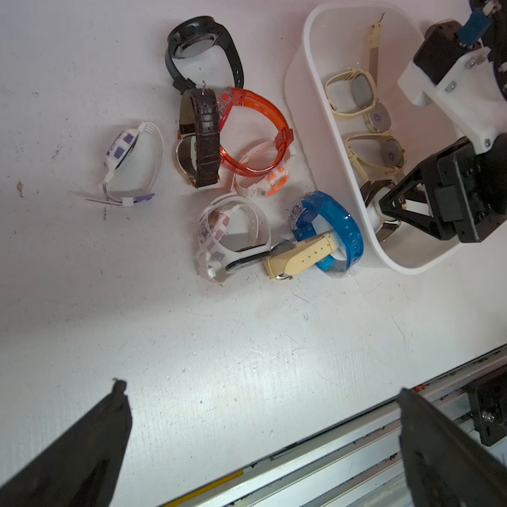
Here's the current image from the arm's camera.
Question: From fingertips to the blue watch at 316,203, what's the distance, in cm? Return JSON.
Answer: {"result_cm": 18.4}

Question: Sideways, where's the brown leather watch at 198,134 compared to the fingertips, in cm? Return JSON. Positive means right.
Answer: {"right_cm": -4.4}

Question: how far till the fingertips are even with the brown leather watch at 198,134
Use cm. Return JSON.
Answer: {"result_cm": 15.5}

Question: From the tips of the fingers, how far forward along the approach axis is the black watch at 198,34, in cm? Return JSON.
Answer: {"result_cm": 22.0}

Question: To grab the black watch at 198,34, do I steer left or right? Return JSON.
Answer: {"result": "left"}

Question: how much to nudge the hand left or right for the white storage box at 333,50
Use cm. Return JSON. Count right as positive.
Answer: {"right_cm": 7.9}

